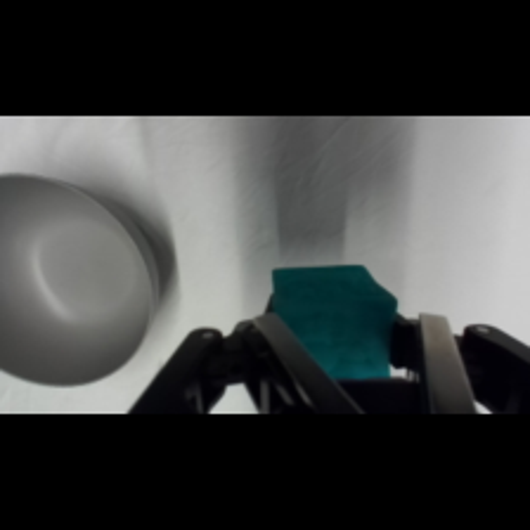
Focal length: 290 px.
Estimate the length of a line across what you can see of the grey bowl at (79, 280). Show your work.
Actual size ≈ 16.4 cm
Edge pixels: (79, 190), (79, 382)
Apparent size = 382 - 190 = 192 px
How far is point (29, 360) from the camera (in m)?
0.252
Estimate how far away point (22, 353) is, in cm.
25.3
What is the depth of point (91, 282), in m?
0.279
